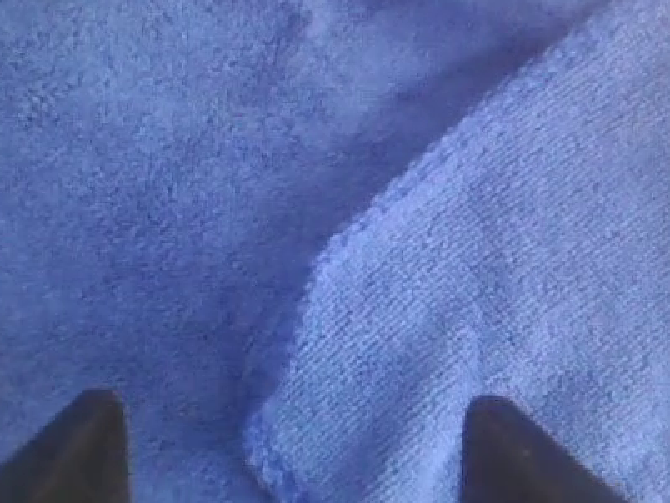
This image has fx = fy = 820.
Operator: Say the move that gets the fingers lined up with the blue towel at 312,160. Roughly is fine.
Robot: right: 5 mm, then up: 34 mm
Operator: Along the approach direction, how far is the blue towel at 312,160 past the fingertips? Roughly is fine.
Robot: around 41 mm
